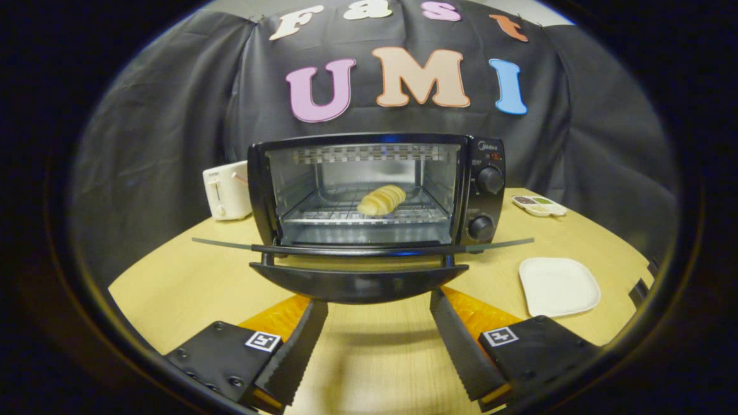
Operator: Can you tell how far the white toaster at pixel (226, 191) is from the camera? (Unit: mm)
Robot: approximately 435 mm
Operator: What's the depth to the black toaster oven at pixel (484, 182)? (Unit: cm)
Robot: approximately 22.2 cm
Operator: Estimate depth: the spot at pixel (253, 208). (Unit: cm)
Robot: approximately 24.5 cm
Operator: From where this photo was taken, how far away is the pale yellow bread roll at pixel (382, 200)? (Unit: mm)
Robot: approximately 294 mm
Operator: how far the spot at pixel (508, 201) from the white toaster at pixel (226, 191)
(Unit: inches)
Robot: approximately 32.7 in
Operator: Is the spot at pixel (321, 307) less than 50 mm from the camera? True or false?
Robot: false
